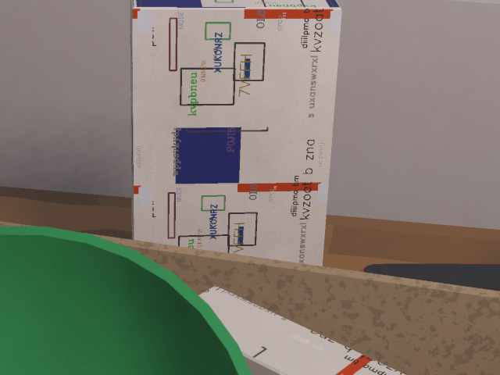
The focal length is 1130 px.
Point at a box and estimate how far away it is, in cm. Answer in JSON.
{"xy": [233, 124], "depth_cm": 47.3}
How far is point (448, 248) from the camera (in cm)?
63.1
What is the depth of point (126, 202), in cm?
66.6
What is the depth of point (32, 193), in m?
0.672
